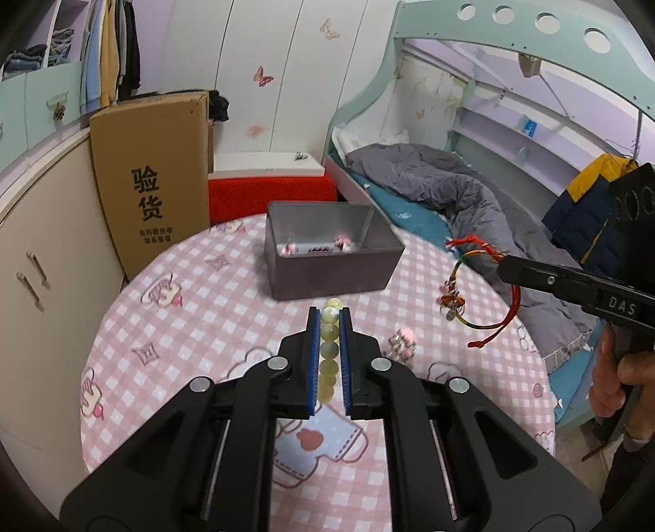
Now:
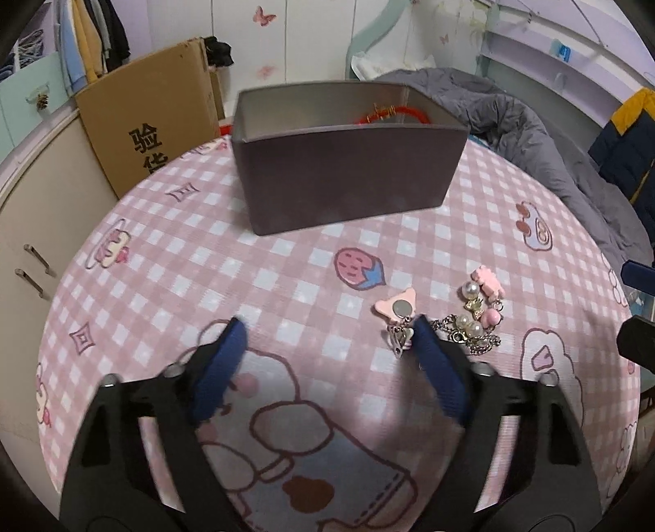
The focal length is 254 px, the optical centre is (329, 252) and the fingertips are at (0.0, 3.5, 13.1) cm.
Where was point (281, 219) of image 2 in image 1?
[290, 293]
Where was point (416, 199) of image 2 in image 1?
[369, 286]
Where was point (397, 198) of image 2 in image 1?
[357, 285]
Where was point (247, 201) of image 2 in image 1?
[269, 280]
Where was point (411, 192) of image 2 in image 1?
[366, 282]
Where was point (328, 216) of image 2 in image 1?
[317, 293]
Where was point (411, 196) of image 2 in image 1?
[366, 284]
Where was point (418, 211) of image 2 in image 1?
[370, 292]
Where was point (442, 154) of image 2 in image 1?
[387, 264]
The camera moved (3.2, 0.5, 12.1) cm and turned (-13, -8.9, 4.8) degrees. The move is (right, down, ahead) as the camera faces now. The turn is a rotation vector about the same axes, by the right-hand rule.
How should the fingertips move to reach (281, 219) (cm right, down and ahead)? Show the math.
Match in image 1: (290, 293)
Lens distortion: small
Without the rotation = (290, 293) rotated by (13, 8.9, -4.8) degrees = (331, 236)
Shift in x = 331 − 281 = 50 px
Pixels from centre = 331 − 329 = 2 px
Depth = (focal length × move right − pixels from centre × move ahead) / shift = (254 × 3.2 − 2 × 12.1) / 50 = (812.8 − 24.2) / 50 = 788.6 / 50 = 15.8 cm
Right of the camera = (x − centre x) × depth / focal length = (281 − 329) × 15.8 / 254 = -3.0 cm
Down from the camera = (y − centre y) × depth / focal length = (219 − 252) × 15.8 / 254 = -2.1 cm
Offset = (right, down, depth) − fingertips = (-3.0, -2.1, 15.8) − (0.0, 3.5, 13.1) = (-3.0, -5.6, 2.7) cm
Would the fingertips close on that exact spot? no
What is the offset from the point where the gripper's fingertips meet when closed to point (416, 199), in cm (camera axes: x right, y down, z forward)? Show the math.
Match in image 1: (369, 286)
Lens distortion: too large to triangulate
Depth ≈ 16.9 cm
Right of the camera ≈ 6.2 cm
Down from the camera ≈ -3.7 cm
Offset = (right, down, depth) − fingertips = (6.2, -3.7, 16.9) − (0.0, 3.5, 13.1) = (6.2, -7.2, 3.8) cm
Would the fingertips close on that exact spot? no
